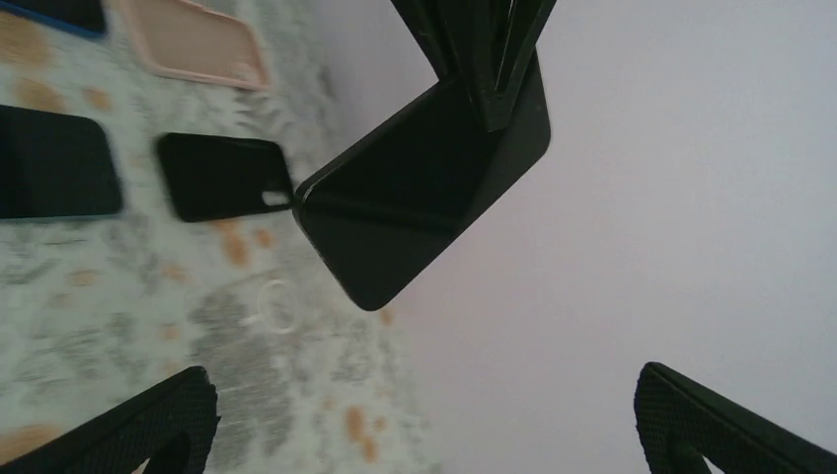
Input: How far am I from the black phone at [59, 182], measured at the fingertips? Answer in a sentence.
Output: From the end effector fingertips to the black phone at [59, 182] it is 11.8 inches.
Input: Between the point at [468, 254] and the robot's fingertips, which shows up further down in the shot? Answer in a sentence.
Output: In the shot, the robot's fingertips appear further down.
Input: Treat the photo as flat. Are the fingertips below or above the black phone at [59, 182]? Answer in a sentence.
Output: In the photo, the fingertips are below the black phone at [59, 182].
